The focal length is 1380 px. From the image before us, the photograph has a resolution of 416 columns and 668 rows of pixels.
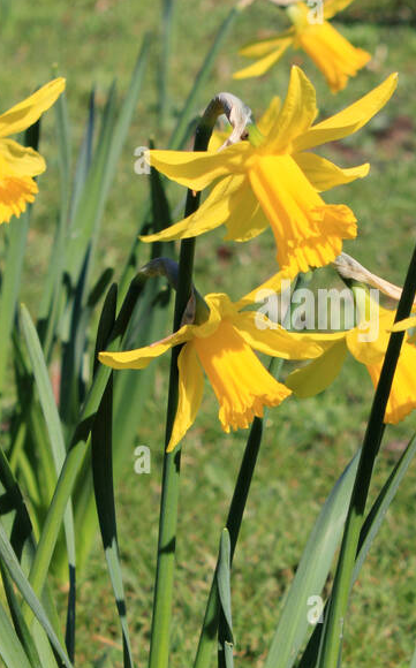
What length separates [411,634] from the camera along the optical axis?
2579mm

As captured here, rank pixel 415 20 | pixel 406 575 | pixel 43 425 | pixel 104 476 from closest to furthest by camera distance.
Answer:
pixel 104 476 < pixel 43 425 < pixel 406 575 < pixel 415 20

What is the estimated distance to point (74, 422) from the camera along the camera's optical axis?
2236 mm

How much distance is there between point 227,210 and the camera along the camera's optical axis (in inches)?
48.7

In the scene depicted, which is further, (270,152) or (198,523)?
(198,523)

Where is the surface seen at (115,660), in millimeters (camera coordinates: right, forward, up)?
(-168, 2536, -600)

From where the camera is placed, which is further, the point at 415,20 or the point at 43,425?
the point at 415,20

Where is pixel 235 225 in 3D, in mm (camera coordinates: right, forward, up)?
(25, 1247, 98)

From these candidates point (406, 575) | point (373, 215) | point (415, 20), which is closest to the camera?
point (406, 575)

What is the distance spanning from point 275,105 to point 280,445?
2143mm

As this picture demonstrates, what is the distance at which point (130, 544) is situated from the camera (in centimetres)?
284

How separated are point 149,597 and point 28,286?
1.40 meters

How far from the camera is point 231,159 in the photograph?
1.20 metres

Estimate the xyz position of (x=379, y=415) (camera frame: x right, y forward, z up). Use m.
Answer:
(0.16, 1.27, -0.08)

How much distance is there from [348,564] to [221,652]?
170mm

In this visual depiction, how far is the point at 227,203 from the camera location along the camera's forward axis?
48.7 inches

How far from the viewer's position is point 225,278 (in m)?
3.96

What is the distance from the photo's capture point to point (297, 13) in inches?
68.3

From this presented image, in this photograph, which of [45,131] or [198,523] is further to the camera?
[45,131]

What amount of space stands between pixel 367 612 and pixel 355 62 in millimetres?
1215

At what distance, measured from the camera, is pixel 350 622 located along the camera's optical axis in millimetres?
2600

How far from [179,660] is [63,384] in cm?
59

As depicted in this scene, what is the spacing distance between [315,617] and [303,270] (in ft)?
1.75
